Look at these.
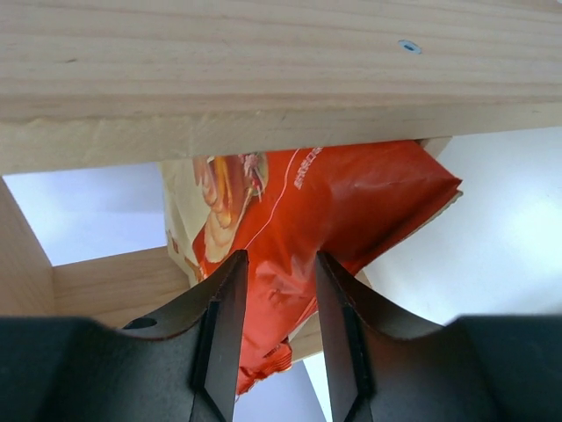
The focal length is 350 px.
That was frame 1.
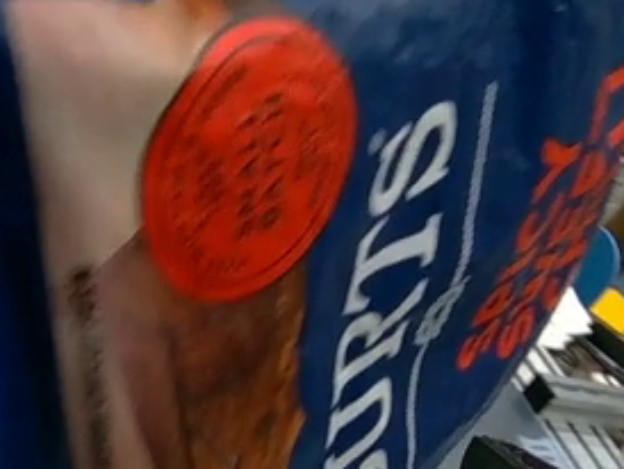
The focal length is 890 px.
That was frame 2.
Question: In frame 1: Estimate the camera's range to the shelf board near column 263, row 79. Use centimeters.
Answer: 9.5 centimeters or so.

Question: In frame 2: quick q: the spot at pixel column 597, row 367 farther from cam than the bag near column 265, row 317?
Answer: Yes.

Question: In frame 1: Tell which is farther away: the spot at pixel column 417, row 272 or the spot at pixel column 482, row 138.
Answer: I think the spot at pixel column 417, row 272.

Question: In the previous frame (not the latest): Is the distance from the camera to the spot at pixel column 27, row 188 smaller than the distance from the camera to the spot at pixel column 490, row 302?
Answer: No.

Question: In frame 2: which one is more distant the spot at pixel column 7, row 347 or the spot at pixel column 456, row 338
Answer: The spot at pixel column 456, row 338, it's more distant.

